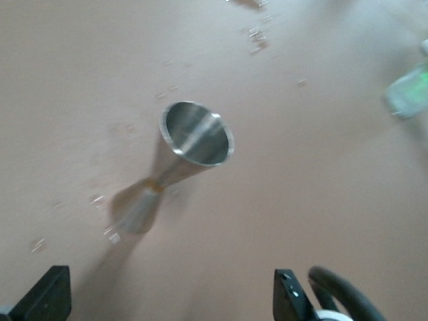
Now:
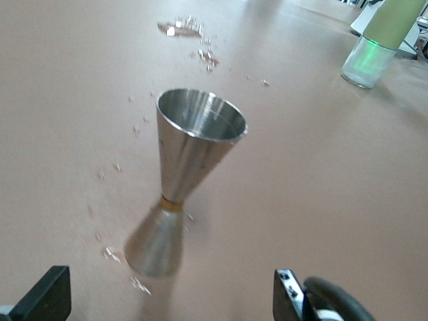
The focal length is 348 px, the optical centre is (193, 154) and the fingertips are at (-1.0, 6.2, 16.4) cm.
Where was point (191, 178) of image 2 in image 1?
[172, 177]
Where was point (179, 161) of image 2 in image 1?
[165, 163]
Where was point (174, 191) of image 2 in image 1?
[158, 179]
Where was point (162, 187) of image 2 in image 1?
[152, 170]
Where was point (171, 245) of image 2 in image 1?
[146, 213]
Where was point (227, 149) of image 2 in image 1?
[206, 169]
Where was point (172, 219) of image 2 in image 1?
[152, 196]
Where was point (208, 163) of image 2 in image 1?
[188, 172]
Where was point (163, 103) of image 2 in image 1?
[170, 114]
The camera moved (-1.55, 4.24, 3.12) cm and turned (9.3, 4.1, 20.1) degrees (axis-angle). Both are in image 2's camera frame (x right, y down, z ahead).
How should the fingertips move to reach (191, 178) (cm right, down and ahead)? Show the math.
In image 1: (172, 177)
Lens distortion: small
With the camera's turn undone = (172, 177) rotated by (-9.3, -4.1, -20.1) degrees = (166, 245)
Disparity in y = 245 - 178 = 67 px
Pixels from centre = 245 - 154 = 91 px
Depth = (focal length * move down - pixels from centre * move ahead) / disparity = (348 * 4.24 - 91 * 3.12) / 67 = (1475.52 - 283.92) / 67 = 1191.6 / 67 = 17.8 cm
Right of the camera = (x - centre x) * depth / focal length = (191 - 193) * 17.8 / 348 = -0.1 cm
Down from the camera = (y - centre y) * depth / focal length = (178 - 154) * 17.8 / 348 = 1.2 cm
Offset = (right, down, depth) - fingertips = (-0.1, 1.2, 17.8) - (-1.0, 6.2, 16.4) = (0.9, -5.0, 1.4) cm
Would closing now pinch that exact spot? no
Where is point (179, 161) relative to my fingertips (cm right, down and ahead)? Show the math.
In image 1: (165, 163)
Lens distortion: small
With the camera's turn undone = (165, 163) rotated by (-9.3, -4.1, -20.1) degrees = (154, 233)
Disparity in y = 233 - 161 = 72 px
Pixels from centre = 233 - 154 = 79 px
Depth = (focal length * move down - pixels from centre * move ahead) / disparity = (348 * 4.24 - 79 * 3.12) / 72 = (1475.52 - 246.48) / 72 = 1229.04 / 72 = 17.1 cm
Right of the camera = (x - centre x) * depth / focal length = (179 - 193) * 17.1 / 348 = -0.7 cm
Down from the camera = (y - centre y) * depth / focal length = (161 - 154) * 17.1 / 348 = 0.3 cm
Offset = (right, down, depth) - fingertips = (-0.7, 0.3, 17.1) - (-1.0, 6.2, 16.4) = (0.3, -5.9, 0.7) cm
Would closing now pinch that exact spot? no
